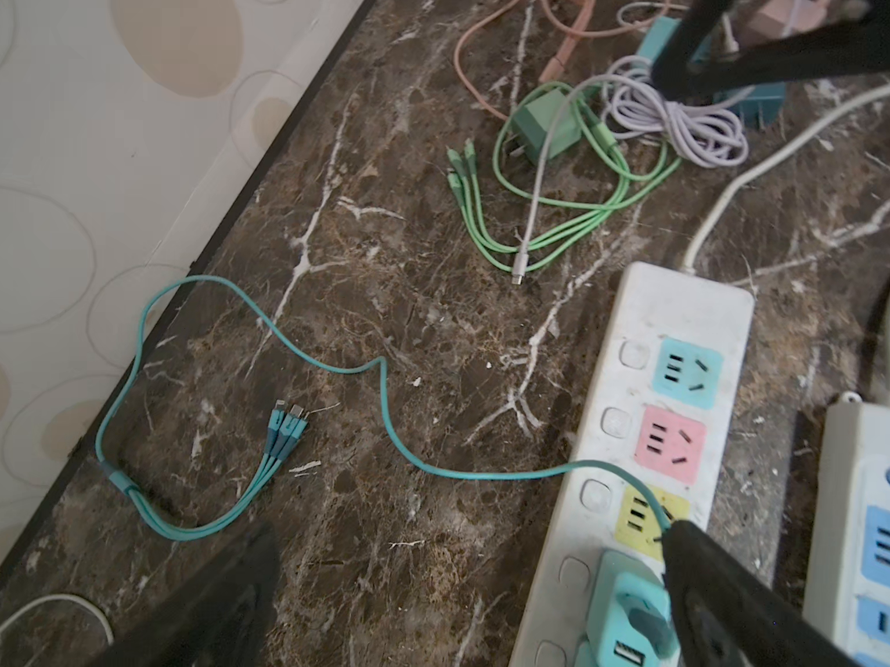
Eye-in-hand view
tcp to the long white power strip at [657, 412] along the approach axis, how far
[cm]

The long white power strip at [657, 412] is 12.4 cm ahead.

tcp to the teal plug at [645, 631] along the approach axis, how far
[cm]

The teal plug at [645, 631] is 2.1 cm ahead.

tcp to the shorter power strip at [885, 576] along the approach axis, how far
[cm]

The shorter power strip at [885, 576] is 5.7 cm ahead.

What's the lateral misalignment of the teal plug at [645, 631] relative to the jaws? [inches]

Roughly 2.7 in right for the teal plug at [645, 631].

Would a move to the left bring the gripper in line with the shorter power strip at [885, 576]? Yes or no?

no

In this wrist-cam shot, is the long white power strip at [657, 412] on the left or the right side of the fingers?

right

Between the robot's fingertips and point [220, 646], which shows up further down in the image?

In the image, point [220, 646] appears further down.

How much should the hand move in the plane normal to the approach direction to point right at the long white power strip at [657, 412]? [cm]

To line the gripper up with the long white power strip at [657, 412] in its own frame, it should move 11.4 cm right and 6.4 cm down.

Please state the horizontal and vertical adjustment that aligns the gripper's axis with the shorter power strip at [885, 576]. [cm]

Aligning the claw with the shorter power strip at [885, 576] in the gripper's own frame takes 21.0 cm right and 10.8 cm down.

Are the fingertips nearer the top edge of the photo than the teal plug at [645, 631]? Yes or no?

Yes.

